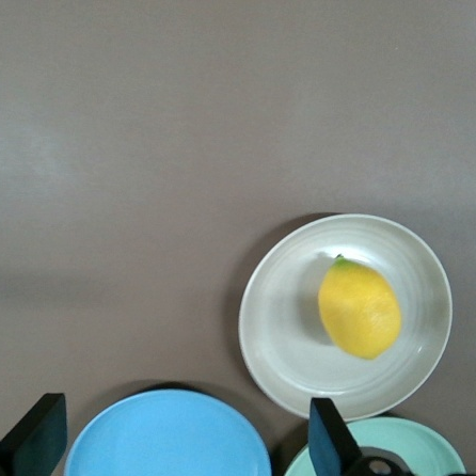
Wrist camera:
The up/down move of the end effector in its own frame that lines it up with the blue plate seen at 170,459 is 156 mm down.
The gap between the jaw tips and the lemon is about 214 mm.
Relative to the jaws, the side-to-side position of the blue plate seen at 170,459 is 34 mm to the left.
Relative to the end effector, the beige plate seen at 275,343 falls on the right.
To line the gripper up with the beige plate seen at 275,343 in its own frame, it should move 68 mm to the right and 36 mm down.
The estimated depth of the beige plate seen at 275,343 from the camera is 394 mm.
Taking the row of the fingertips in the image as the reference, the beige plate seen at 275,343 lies above it.
